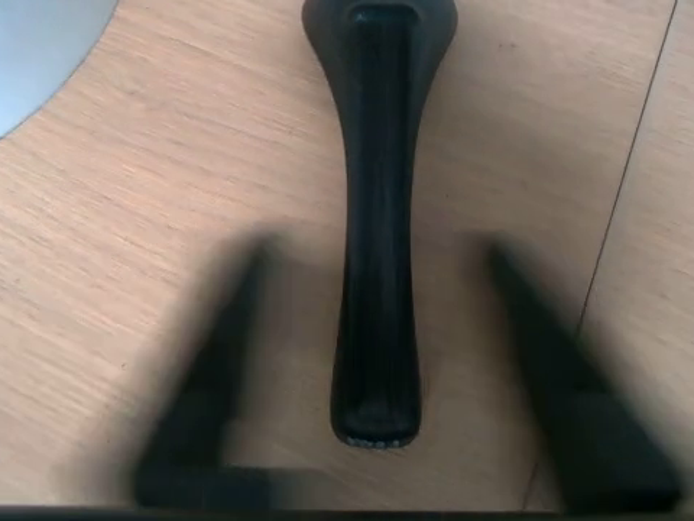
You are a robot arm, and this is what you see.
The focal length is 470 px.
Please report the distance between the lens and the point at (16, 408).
~14 centimeters

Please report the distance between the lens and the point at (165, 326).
~14 centimeters

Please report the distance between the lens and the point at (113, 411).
~14 centimeters

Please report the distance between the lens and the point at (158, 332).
~14 centimeters

